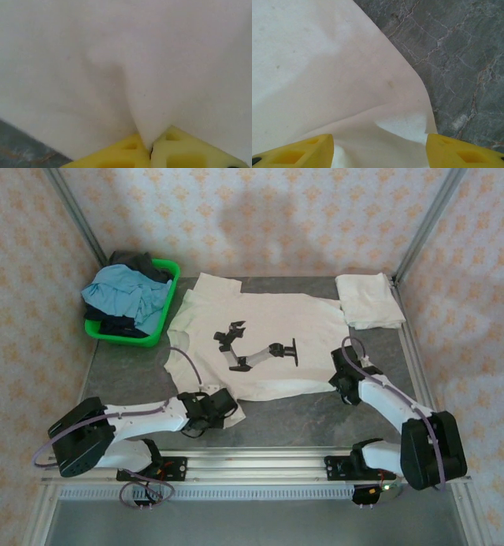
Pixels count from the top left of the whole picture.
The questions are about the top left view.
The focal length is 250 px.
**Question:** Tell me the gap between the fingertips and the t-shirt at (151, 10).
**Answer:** 5.0cm

